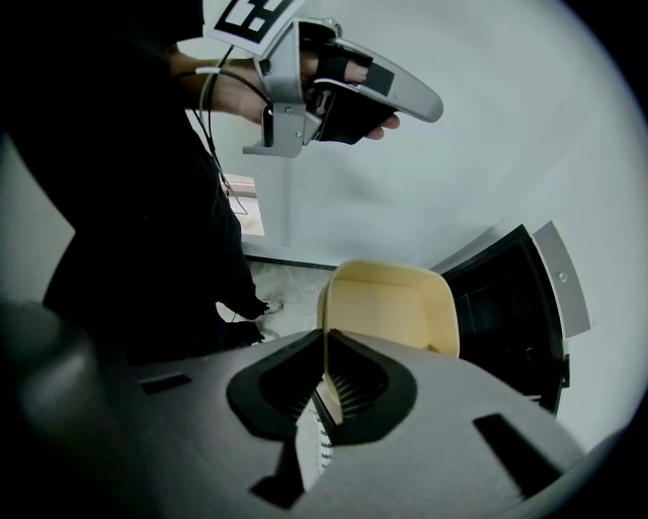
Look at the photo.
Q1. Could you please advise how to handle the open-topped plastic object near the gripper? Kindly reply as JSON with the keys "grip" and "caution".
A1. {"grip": "Pinch one side wall near the rim with steady, gentle pressure", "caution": "Keep it level and avoid squeezing hard enough to bend the wall"}

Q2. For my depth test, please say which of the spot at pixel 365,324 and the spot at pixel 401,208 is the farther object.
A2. The spot at pixel 401,208, it's more distant.

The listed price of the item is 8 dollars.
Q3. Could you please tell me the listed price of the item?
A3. 8 dollars

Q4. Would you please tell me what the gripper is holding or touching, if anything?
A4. The gripper's black fingers appear to be holding the edge of a pale yellow plastic container.

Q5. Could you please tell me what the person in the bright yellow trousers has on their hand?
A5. The trousers are black; it's a grey and black hand-worn device.

